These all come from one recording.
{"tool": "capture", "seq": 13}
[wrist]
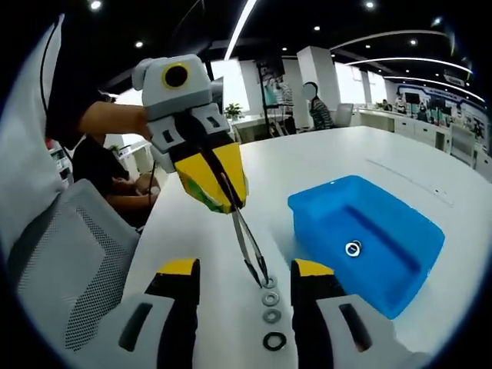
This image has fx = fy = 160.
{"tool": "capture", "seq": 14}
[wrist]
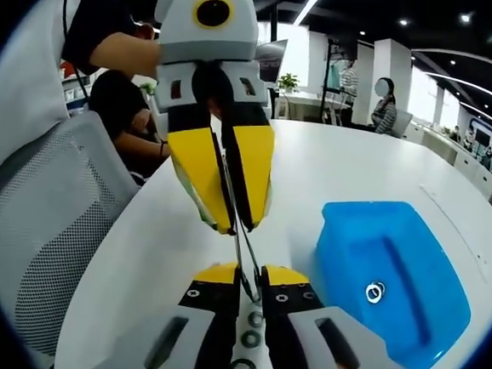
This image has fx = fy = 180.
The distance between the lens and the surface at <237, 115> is 89 mm.
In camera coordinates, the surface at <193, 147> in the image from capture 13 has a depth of 117 mm.
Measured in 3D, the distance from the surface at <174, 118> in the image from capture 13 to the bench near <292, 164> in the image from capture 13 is 329 mm.
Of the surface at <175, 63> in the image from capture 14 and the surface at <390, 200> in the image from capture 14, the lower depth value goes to the surface at <175, 63> in the image from capture 14.
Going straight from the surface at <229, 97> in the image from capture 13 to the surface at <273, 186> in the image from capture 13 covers 4285 mm.
